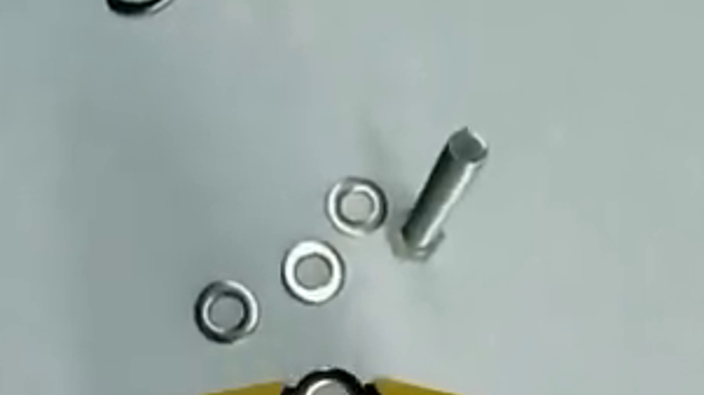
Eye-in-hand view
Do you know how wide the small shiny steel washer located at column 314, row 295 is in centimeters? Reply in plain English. Something like 1.8 centimetres.
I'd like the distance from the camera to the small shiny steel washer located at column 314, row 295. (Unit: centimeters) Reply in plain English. The camera is 14.4 centimetres from the small shiny steel washer located at column 314, row 295.
